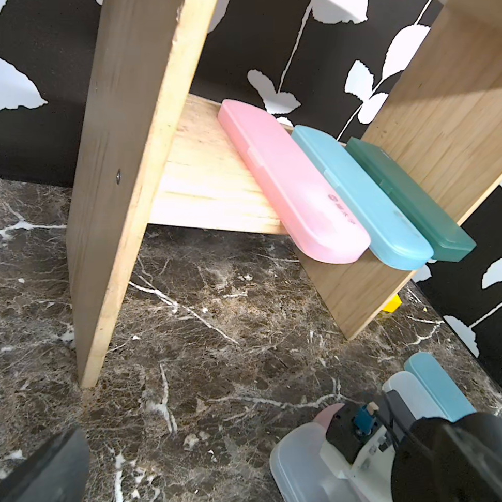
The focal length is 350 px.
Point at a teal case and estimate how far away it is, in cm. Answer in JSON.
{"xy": [401, 247], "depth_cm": 30.8}
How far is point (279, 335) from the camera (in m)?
0.498
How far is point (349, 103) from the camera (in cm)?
67.2
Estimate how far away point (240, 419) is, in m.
0.383
